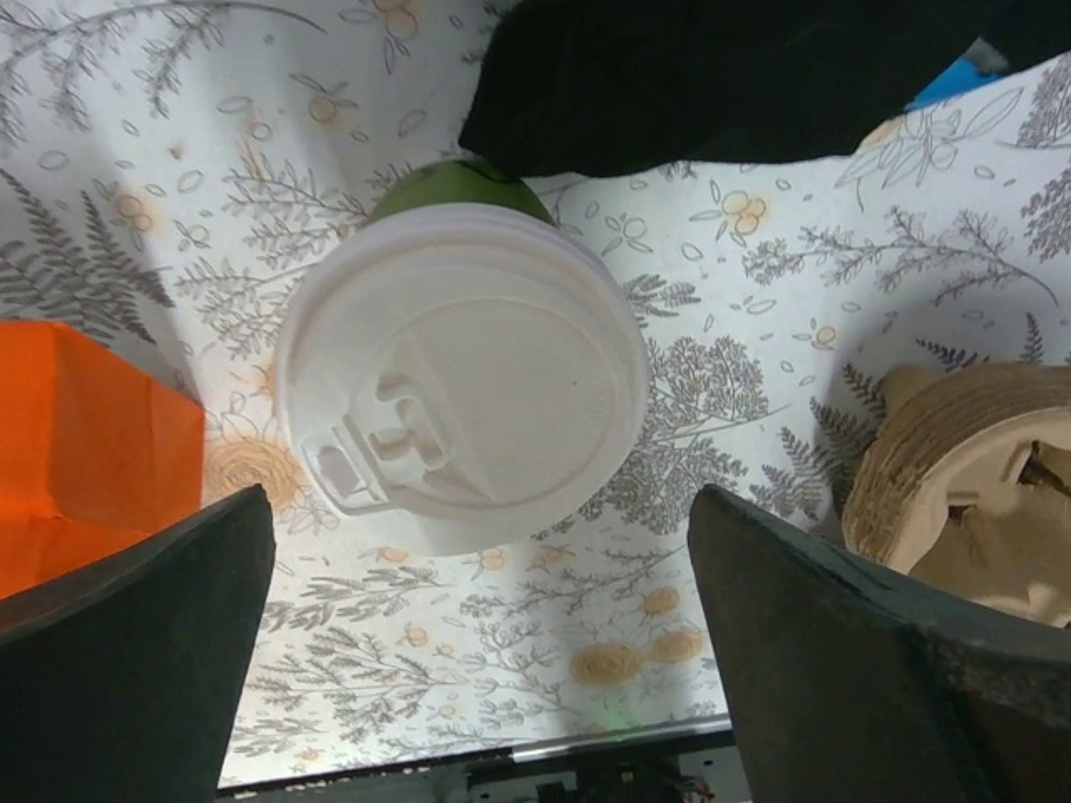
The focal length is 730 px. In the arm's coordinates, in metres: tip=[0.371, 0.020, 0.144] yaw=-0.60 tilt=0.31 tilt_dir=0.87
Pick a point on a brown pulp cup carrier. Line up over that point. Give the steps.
Brown pulp cup carrier: at (1016, 502)
Going straight down, the gripper lands at: (477, 434)
Error right in the image ≈ 0.227 m
Error up in the image ≈ -0.099 m
Image right, in the arm's axes = (cos(yaw), sin(yaw)) = (cos(-0.60), sin(-0.60)) = (0.825, -0.565)
Image up, in the arm's axes = (-sin(yaw), cos(yaw)) = (0.565, 0.825)
Move = error right * image right + error up * image up = 0.227 * (0.825, -0.565) + (-0.099) * (0.565, 0.825) = (0.131, -0.210) m
Target = tip + move = (0.371, 0.020) + (0.131, -0.210) = (0.502, -0.190) m
Length of the move = sqrt(0.131^2 + (-0.210)^2) = 0.248 m
Lined up already (within 0.02 m)? 0.248 >= 0.02, so no
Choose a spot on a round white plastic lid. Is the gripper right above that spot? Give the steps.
Round white plastic lid: at (464, 358)
Going straight down, the gripper lands at: (477, 434)
Error right in the image ≈ -0.002 m
Error up in the image ≈ 0.021 m
Image right, in the arm's axes = (cos(yaw), sin(yaw)) = (cos(-0.60), sin(-0.60)) = (0.825, -0.565)
Image up, in the arm's axes = (-sin(yaw), cos(yaw)) = (0.565, 0.825)
Move = error right * image right + error up * image up = -0.002 * (0.825, -0.565) + 0.021 * (0.565, 0.825) = (0.010, 0.018) m
Target = tip + move = (0.371, 0.020) + (0.010, 0.018) = (0.381, 0.038) m
Length of the move = sqrt(0.010^2 + 0.018^2) = 0.021 m
Lined up (within 0.02 m)? 0.021 >= 0.02, so no
